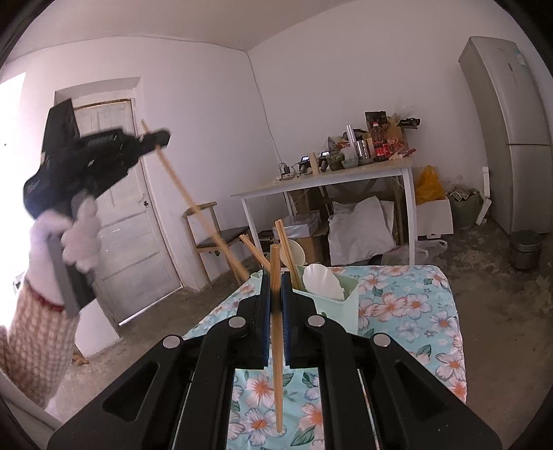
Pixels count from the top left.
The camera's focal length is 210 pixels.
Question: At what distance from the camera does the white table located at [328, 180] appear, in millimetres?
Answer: 1077

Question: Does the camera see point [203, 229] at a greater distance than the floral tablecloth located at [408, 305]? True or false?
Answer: True.

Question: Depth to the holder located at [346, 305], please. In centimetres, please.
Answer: 24.0

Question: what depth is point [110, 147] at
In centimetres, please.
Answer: 14.6

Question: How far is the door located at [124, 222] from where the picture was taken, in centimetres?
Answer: 150.0

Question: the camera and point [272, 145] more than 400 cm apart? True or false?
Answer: False.

